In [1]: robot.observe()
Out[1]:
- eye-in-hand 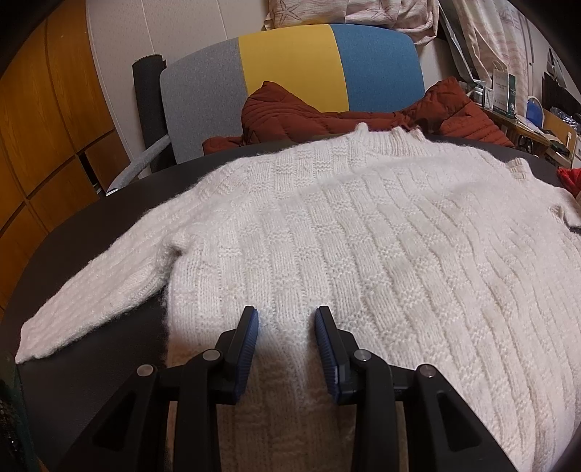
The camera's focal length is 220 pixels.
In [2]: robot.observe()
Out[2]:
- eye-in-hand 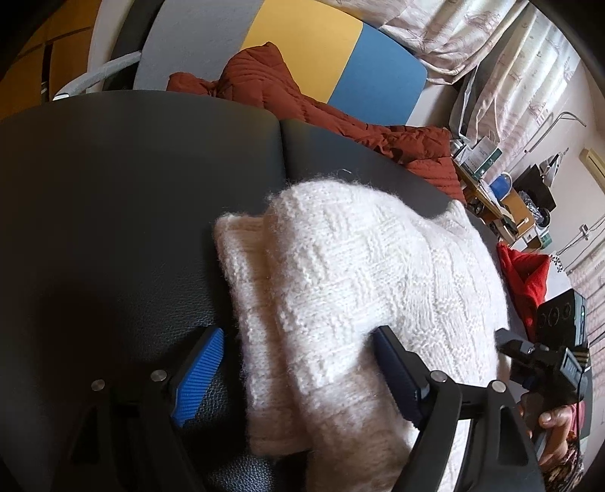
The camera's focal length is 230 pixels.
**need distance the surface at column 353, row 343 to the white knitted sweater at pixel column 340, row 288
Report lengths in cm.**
around 2.6 cm

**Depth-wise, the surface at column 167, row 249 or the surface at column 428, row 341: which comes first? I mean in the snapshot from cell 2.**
the surface at column 428, row 341

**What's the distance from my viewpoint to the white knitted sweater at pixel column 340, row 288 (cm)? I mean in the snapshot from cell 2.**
around 10.5 cm

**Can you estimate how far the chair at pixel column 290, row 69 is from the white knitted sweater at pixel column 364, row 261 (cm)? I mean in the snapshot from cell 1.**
around 82.4 cm

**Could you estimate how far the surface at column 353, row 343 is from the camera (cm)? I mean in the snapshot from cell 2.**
around 9.7 cm

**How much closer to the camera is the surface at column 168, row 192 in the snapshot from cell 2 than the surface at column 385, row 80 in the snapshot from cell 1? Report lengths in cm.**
46.0 cm

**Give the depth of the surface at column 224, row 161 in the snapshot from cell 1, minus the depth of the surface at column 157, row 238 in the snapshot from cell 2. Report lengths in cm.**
18.2 cm

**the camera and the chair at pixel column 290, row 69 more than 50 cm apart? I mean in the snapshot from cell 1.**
yes

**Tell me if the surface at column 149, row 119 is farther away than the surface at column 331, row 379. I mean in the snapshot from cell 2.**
yes

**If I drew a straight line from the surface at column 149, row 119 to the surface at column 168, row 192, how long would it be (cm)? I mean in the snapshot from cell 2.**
around 13.9 cm

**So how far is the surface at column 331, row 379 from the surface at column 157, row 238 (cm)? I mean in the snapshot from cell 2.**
around 13.1 cm

